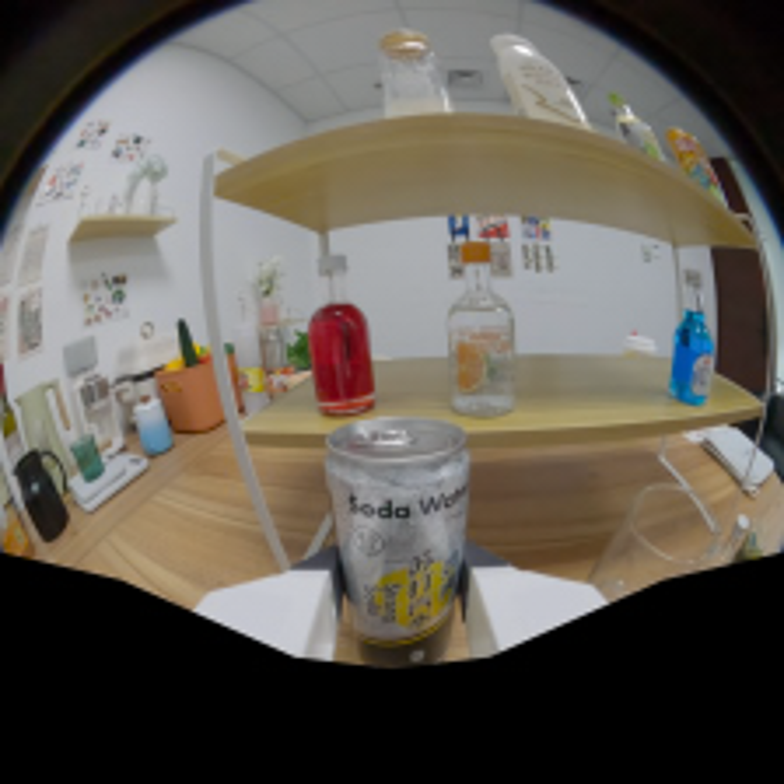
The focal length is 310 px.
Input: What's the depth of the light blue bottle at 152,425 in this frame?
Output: 47.1 cm
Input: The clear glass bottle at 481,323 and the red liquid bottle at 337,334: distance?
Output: 8.0 cm
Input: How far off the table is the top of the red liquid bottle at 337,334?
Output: 25.2 cm
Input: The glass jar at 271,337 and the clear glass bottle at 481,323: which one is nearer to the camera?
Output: the clear glass bottle
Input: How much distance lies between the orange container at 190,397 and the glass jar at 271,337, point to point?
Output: 22.2 cm
